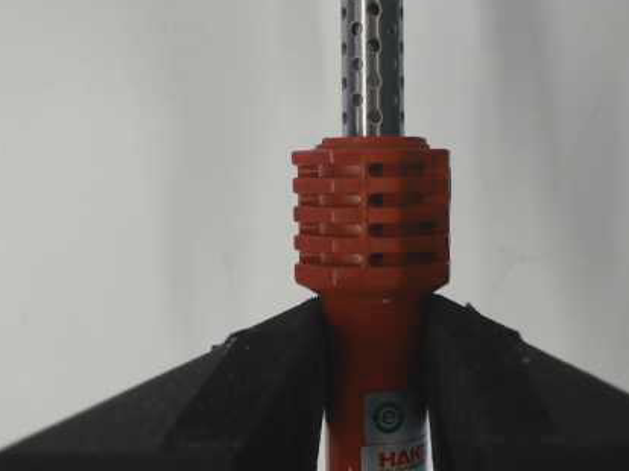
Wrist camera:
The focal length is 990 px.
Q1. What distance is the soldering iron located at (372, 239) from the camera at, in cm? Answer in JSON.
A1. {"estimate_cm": 14.6}

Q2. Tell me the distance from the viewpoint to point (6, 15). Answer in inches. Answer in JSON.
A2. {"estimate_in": 8.5}

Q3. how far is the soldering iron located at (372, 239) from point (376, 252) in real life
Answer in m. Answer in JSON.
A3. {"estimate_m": 0.002}

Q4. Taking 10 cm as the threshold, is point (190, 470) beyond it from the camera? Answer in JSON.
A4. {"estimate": false}

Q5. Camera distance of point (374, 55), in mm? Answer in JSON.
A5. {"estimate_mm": 154}

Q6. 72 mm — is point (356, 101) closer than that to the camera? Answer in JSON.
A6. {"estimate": false}

